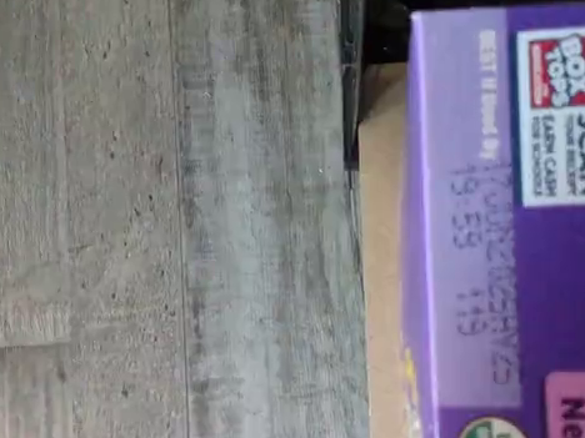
Of the two, the purple box at (553, 276) and the spot at (209, 335), the one nearest the camera is the purple box at (553, 276).
The spot at (216, 216) and the spot at (391, 242) sit about 0.113 m from each other.
Of the spot at (284, 316) and the spot at (391, 242), the shallower in depth is the spot at (391, 242).
Measured in 3D, the distance from the purple box at (553, 276) to the spot at (175, 140) is 0.304 m.
The spot at (158, 40) has a depth from the camera of 0.394 m.
The distance separating the spot at (158, 40) and the spot at (285, 24) is roughly 0.066 m.
